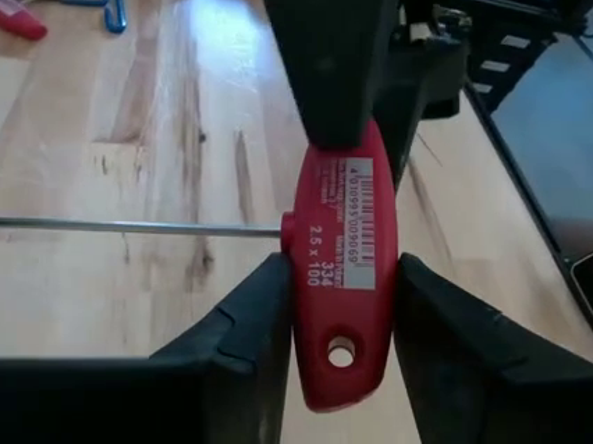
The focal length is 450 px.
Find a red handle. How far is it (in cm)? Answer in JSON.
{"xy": [337, 228], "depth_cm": 10.1}
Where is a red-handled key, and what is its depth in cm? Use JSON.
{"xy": [0, 10], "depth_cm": 35.6}
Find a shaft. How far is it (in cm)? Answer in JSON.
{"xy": [41, 223], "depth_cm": 26.3}
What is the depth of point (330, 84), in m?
0.10
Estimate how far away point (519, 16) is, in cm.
62.0
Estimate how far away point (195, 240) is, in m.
0.29
